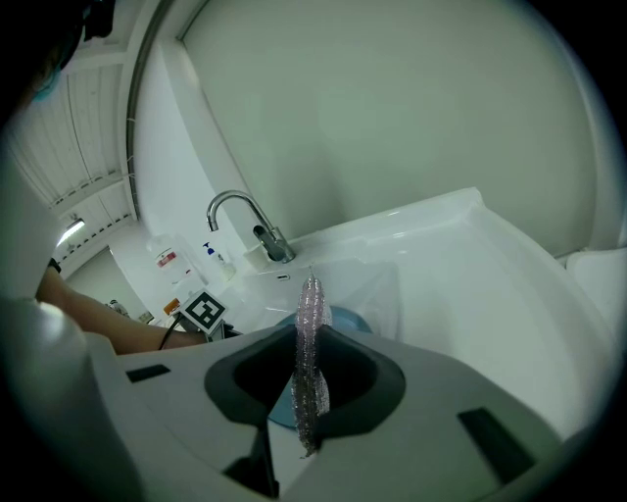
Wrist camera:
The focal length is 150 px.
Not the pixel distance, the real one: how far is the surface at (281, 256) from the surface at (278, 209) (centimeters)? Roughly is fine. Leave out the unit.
28
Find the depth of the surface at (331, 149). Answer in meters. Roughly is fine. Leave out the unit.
0.41
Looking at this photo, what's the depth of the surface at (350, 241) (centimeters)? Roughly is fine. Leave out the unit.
36
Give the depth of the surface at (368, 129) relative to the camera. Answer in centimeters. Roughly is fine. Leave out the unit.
34
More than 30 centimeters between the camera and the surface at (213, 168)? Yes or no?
Yes
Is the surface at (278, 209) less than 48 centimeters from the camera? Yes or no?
No
